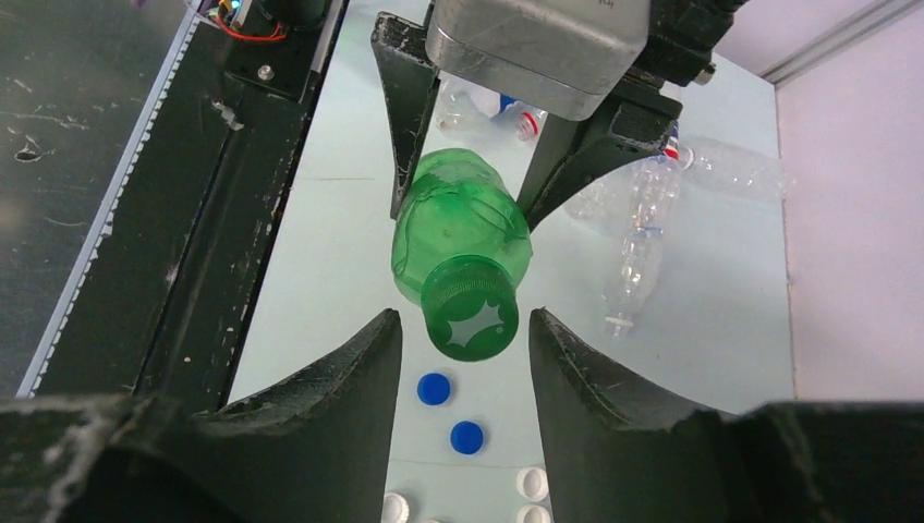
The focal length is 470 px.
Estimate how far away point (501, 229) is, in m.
0.188
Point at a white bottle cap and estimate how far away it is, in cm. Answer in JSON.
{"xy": [531, 476], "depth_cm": 46.6}
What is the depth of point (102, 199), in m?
0.379
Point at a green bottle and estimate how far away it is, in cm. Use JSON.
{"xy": [460, 247], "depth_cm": 17.3}
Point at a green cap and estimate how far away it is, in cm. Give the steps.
Pixel: (466, 296)
Endpoints: (457, 257), (483, 358)
Span in pixels = √((483 − 457)² + (358 − 257)²) = 104 px
Real span ≈ 3.4 cm
Distance = focal length × real span / span in pixels = 470 × 3.4 / 104 = 15.4 cm
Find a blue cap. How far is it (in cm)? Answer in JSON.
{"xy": [466, 438], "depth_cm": 44.6}
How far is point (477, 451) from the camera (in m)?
0.456
